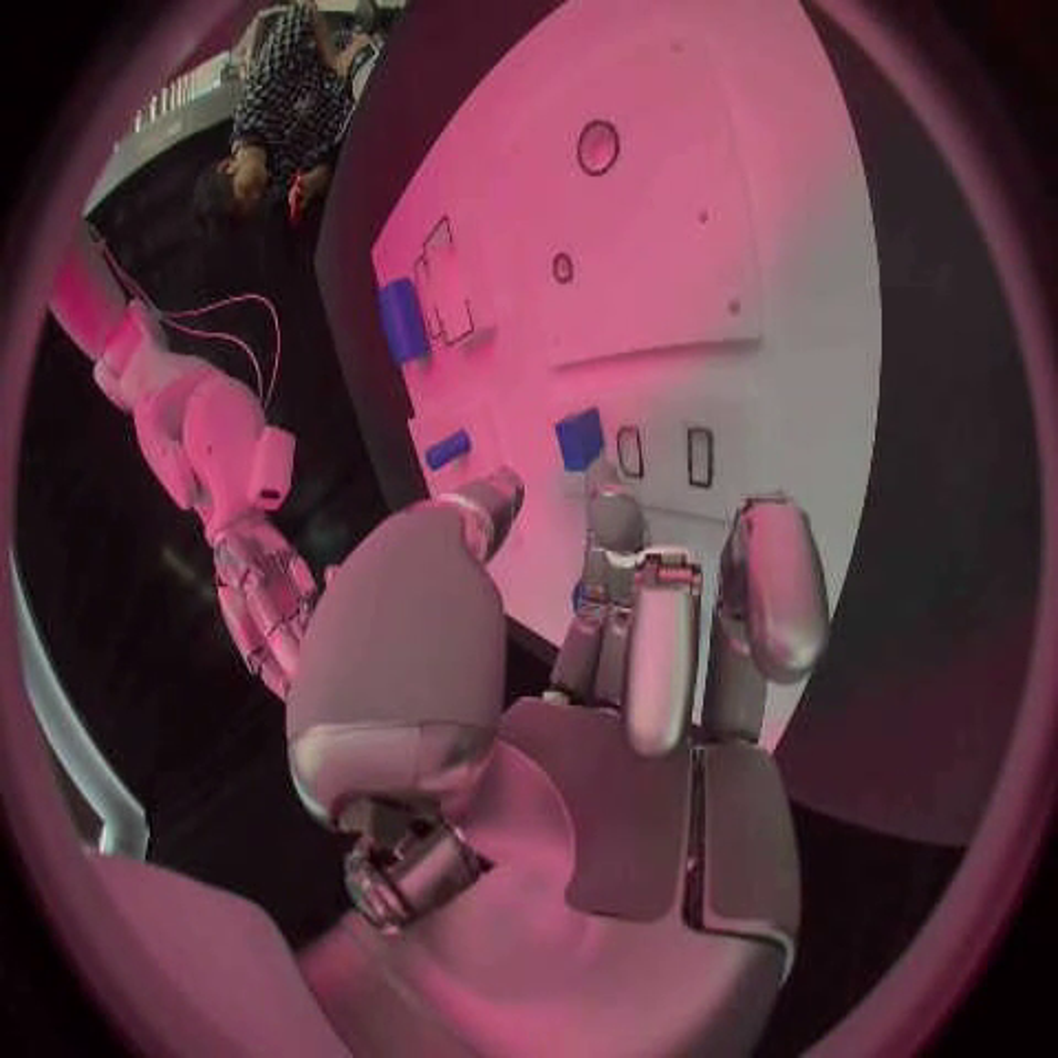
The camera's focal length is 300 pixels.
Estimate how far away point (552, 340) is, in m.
0.16
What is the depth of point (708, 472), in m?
0.13
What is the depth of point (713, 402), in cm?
11.3
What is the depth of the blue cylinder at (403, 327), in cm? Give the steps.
Actual size: about 6.2 cm
Edges: (393, 282), (411, 361)
Apparent size = sqrt((411 - 393)^2 + (361 - 282)^2) = 81 px
Distance from the camera = focal length * actual size / apparent size = 300 * 6.2 / 81 = 23.0 cm
